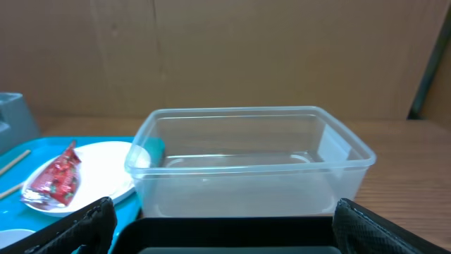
Operator: which vertical way in the frame should the gripper move to stay clear of the smooth teal rectangular plastic tray @ column 19, row 217?
A. up
B. down
Robot: A
Operator: Which way — left or right — should the gripper slide to line up with the smooth teal rectangular plastic tray @ column 19, row 217?
A. left
B. right
Robot: A
Operator: is the round white plate @ column 106, row 180 sitting to the right of the fingers?
A. Yes
B. No
Robot: B
